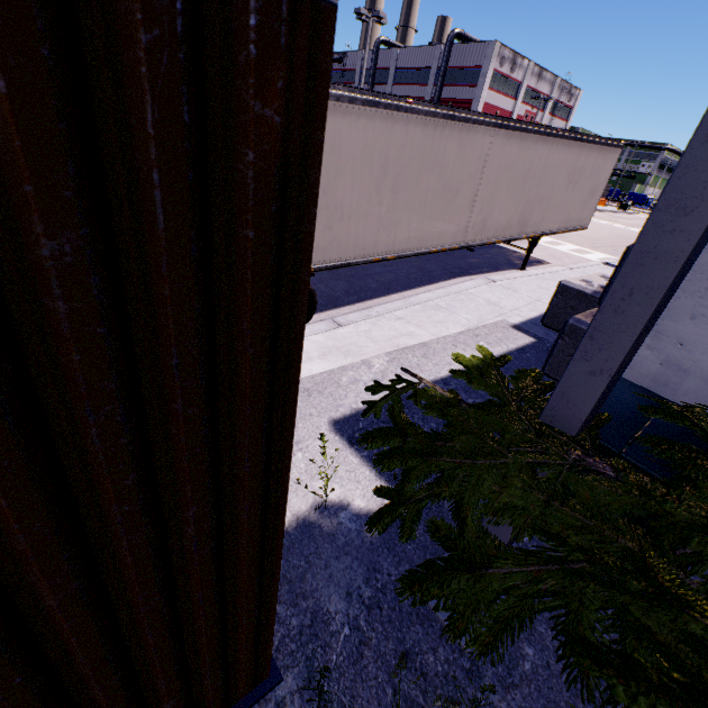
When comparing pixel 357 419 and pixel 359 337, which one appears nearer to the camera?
pixel 357 419

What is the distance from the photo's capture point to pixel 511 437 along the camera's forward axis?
5.59ft

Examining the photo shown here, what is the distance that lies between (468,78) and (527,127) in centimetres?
4701

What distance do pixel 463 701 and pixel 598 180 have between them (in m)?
14.8

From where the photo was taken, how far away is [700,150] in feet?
3.90

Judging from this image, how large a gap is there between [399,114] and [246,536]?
22.7ft

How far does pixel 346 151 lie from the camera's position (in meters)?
5.88

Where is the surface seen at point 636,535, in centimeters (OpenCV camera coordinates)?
(101, 65, 128)

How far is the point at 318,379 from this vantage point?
4734 mm

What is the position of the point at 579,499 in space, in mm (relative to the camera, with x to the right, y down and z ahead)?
(881, 570, 1406)

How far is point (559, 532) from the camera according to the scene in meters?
1.35

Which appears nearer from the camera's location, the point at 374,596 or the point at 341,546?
the point at 374,596

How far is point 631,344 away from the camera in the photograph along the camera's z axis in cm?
145

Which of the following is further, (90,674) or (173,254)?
(90,674)

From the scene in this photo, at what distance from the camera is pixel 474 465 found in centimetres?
160

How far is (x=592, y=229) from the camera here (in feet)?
91.1

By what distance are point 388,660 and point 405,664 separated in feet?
2.71

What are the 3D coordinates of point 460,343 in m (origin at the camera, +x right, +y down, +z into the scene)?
(1.86, -0.19, 6.31)

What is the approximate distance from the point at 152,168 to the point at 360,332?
18.8 feet

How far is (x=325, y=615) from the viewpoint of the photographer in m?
2.46

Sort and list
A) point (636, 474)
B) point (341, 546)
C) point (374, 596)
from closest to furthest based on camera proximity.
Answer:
point (636, 474) → point (374, 596) → point (341, 546)

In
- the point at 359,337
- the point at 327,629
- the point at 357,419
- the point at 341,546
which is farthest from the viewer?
the point at 359,337

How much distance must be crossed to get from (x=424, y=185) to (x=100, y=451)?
7742mm
